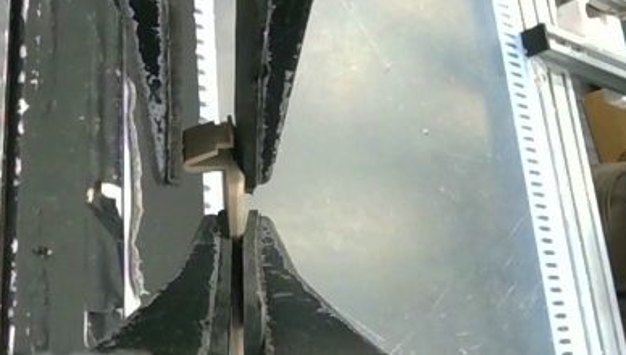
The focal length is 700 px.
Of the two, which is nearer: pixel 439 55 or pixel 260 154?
pixel 260 154

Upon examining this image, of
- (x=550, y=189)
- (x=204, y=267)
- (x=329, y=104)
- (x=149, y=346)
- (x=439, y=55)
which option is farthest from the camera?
(x=550, y=189)

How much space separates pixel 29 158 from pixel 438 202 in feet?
1.084

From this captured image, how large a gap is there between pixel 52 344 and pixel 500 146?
44.7 cm

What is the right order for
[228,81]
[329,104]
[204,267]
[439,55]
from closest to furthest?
[204,267] < [228,81] < [329,104] < [439,55]

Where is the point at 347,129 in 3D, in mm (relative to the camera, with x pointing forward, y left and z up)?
(521, -24, 36)

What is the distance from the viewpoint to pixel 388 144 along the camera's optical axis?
1.794 feet

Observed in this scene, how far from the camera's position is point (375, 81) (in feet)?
1.819

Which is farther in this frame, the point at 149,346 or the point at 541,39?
the point at 541,39

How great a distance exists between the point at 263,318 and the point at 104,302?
0.965 feet

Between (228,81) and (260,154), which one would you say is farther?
(228,81)

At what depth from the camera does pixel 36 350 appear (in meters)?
0.335

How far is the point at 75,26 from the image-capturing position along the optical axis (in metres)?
0.388

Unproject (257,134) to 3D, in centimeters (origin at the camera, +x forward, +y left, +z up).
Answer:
(12.1, 1.0, 0.8)

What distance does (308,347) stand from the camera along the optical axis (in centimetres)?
8.1

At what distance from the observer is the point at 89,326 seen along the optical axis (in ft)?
1.163

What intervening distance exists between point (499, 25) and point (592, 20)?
18.9cm

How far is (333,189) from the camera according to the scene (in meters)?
0.496

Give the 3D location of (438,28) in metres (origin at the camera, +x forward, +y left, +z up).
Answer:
(0.628, -0.110, 0.134)

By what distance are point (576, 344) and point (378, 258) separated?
25.4 cm

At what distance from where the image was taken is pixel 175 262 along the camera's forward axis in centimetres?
39.3

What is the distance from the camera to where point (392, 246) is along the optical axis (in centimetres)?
52.4

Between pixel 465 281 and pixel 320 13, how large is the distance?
241 millimetres
